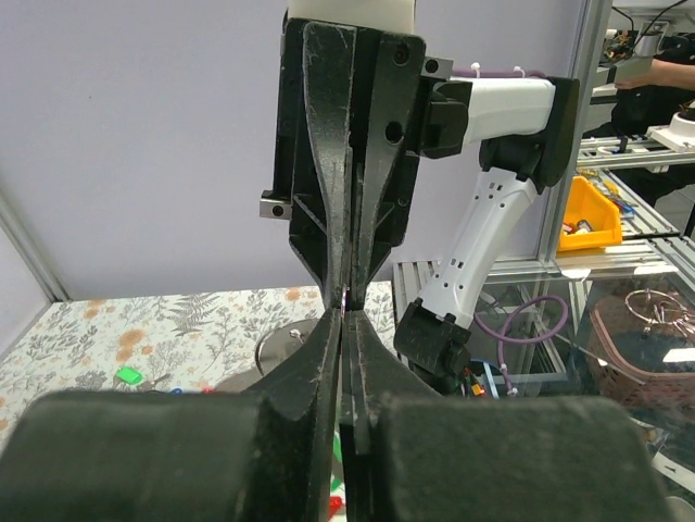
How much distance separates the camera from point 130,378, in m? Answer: 0.680
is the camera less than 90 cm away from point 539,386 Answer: Yep.
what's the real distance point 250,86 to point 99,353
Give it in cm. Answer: 52.8
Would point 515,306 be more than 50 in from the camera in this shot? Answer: Nope.
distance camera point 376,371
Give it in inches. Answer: 3.5
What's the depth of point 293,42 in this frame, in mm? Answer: 180
